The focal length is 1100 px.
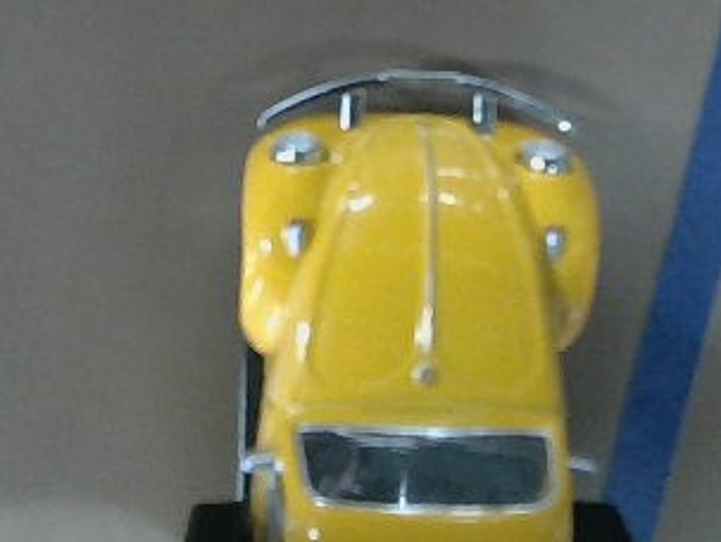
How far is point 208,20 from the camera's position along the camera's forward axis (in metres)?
0.16

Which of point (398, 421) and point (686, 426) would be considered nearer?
point (398, 421)

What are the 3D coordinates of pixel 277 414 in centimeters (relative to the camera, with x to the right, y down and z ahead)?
(-1.0, 1.8, 14.0)

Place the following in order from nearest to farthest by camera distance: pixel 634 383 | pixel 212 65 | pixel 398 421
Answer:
pixel 398 421 → pixel 212 65 → pixel 634 383

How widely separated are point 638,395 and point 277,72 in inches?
3.05

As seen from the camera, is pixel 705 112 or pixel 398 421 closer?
pixel 398 421

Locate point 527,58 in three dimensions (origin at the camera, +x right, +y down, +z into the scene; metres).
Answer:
(0.025, -0.032, 0.164)

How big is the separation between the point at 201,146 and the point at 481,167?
0.140 ft

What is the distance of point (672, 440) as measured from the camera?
18.2cm

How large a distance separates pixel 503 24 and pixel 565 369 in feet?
0.18

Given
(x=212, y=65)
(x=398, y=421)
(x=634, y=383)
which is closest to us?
(x=398, y=421)

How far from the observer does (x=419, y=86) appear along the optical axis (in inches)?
6.42

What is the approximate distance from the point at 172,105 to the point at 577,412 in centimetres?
8.0

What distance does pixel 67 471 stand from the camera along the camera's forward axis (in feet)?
0.56

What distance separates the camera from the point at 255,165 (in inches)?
5.82

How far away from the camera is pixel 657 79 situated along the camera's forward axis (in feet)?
0.55

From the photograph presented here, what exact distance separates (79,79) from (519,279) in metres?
0.07

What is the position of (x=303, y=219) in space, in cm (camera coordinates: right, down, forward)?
(-0.8, -0.7, 14.6)

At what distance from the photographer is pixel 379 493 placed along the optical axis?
0.13m

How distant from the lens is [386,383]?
138 millimetres

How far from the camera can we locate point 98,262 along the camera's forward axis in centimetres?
16.3

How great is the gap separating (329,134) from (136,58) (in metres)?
0.03

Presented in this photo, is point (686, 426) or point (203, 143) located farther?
point (686, 426)
